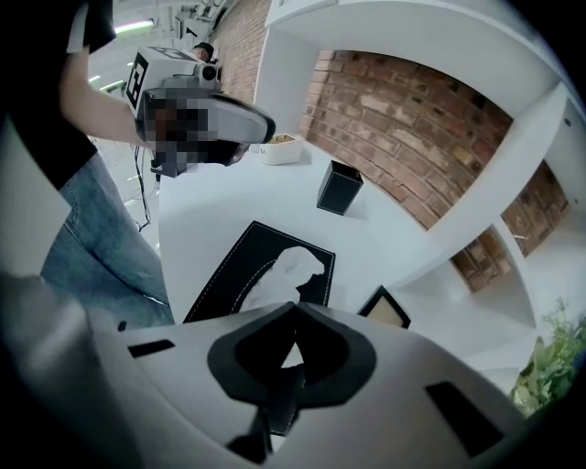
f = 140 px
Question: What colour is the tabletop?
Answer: The tabletop is white.

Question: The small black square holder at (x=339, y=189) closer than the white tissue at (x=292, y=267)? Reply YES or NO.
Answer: NO

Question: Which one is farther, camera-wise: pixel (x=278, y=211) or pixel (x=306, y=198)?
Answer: pixel (x=306, y=198)

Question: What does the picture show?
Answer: A gripper reaches over a white desk with a crumpled white item on a black mat, black containers and a brick wall behind, while a person in jeans holds another device at the left.

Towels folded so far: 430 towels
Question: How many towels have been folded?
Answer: 430 towels

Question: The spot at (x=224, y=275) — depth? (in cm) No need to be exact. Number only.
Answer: 13

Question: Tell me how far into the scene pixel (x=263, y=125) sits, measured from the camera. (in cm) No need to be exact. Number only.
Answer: 9

